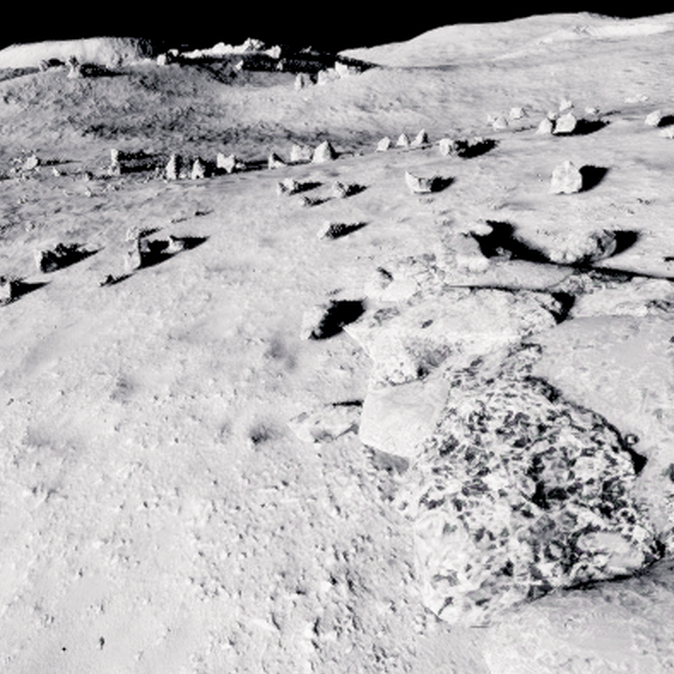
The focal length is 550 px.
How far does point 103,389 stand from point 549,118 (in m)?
9.23

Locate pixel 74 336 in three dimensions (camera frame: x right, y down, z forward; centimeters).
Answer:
(-411, -2, 824)

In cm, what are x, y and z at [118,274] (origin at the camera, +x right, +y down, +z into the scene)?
(-427, -123, 1033)

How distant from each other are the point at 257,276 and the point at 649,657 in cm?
676

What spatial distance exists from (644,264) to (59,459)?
6455mm

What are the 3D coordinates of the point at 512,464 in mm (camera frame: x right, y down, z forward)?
(1119, 817, 3673)

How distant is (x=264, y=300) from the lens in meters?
7.62

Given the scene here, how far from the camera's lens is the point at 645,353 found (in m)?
4.18

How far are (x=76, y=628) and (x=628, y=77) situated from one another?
7296 centimetres

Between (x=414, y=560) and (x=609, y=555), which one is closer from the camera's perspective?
(x=609, y=555)

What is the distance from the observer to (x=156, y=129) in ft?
227

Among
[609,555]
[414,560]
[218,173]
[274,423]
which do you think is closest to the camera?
[609,555]

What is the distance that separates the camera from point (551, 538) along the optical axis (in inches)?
134

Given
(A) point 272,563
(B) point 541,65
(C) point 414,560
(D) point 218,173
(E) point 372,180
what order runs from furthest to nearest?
(B) point 541,65
(D) point 218,173
(E) point 372,180
(A) point 272,563
(C) point 414,560

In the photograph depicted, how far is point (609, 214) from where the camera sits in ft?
23.2

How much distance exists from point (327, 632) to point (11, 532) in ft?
10.7

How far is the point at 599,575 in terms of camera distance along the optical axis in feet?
10.8

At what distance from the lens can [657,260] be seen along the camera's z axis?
574 centimetres

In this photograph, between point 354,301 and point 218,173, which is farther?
point 218,173

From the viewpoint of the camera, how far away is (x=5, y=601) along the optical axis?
169 inches

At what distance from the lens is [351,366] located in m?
5.68

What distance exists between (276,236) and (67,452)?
540 centimetres

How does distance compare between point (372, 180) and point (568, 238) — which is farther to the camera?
point (372, 180)
